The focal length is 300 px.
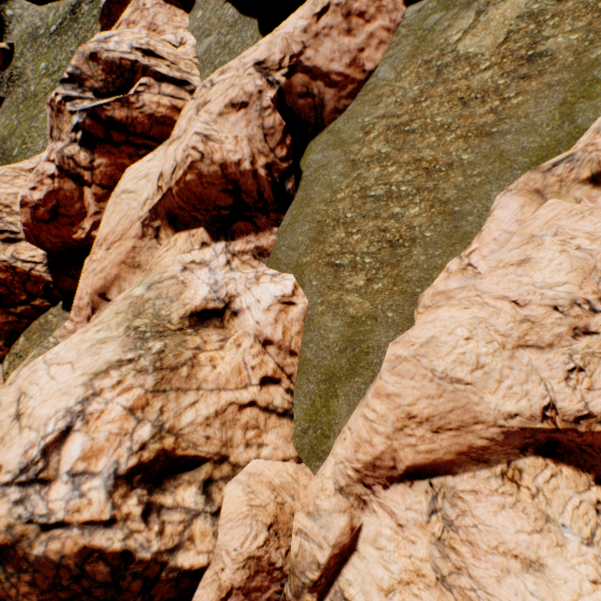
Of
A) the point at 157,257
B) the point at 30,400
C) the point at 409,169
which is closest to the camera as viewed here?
the point at 30,400

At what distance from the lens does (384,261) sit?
10578mm

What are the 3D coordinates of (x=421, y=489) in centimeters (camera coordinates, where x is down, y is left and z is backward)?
(430, -274, -682)

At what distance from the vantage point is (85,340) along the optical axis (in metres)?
10.2

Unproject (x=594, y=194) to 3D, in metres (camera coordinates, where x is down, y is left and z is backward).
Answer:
(-2.44, -6.80, -6.94)

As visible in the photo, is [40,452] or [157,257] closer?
[40,452]

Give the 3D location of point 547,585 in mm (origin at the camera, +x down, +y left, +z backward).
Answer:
(4824, -4188, -5086)

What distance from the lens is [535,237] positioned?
7.14 metres

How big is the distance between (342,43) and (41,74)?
49226 millimetres

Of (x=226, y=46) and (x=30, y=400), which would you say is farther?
(x=226, y=46)

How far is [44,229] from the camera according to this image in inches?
771

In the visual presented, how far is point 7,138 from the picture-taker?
39.5 m

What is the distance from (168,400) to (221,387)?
5.36 feet

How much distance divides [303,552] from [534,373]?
6.63m

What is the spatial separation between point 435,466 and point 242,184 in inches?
466

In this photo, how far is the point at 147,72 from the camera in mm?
19734

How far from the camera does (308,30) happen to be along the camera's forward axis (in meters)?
13.5

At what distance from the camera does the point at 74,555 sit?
7.00m

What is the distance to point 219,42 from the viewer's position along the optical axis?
22.2 m

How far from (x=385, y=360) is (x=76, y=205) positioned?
2201cm

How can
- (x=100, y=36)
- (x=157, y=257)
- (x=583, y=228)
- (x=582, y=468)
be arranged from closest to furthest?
1. (x=582, y=468)
2. (x=583, y=228)
3. (x=157, y=257)
4. (x=100, y=36)

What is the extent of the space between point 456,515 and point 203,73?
93.8ft

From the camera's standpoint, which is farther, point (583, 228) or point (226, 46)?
point (226, 46)
